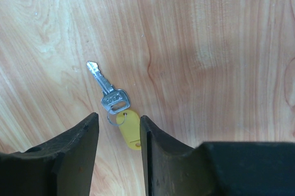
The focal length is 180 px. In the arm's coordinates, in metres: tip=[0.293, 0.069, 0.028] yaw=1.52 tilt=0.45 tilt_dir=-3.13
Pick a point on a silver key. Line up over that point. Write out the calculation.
Silver key: at (111, 91)
Where the gripper would land: (120, 109)
Error right in the image ≈ -0.007 m
Error up in the image ≈ 0.017 m
Image right, in the arm's axes = (cos(yaw), sin(yaw)) = (cos(1.52), sin(1.52)) = (0.051, 0.999)
Image up, in the arm's axes = (-sin(yaw), cos(yaw)) = (-0.999, 0.051)
Move = error right · image right + error up · image up = -0.007 · (0.051, 0.999) + 0.017 · (-0.999, 0.051) = (-0.017, -0.006) m
New position = tip + move = (0.293, 0.069) + (-0.017, -0.006) = (0.276, 0.063) m
Length of the move = √((-0.017)² + (-0.006)²) = 0.018 m
Lined up before the move (within 0.02 m)? 0.018 < 0.02, so yes
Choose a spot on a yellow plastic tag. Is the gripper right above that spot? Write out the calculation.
Yellow plastic tag: at (128, 130)
Where the gripper would land: (120, 109)
Error right in the image ≈ 0.008 m
Error up in the image ≈ -0.024 m
Image right, in the arm's axes = (cos(yaw), sin(yaw)) = (cos(1.52), sin(1.52)) = (0.051, 0.999)
Image up, in the arm's axes = (-sin(yaw), cos(yaw)) = (-0.999, 0.051)
Move = error right · image right + error up · image up = 0.008 · (0.051, 0.999) + (-0.024) · (-0.999, 0.051) = (0.024, 0.007) m
New position = tip + move = (0.293, 0.069) + (0.024, 0.007) = (0.317, 0.076) m
Length of the move = √(0.024² + 0.007²) = 0.025 m
Lined up (within 0.02 m)? 0.025 ≥ 0.02, so no
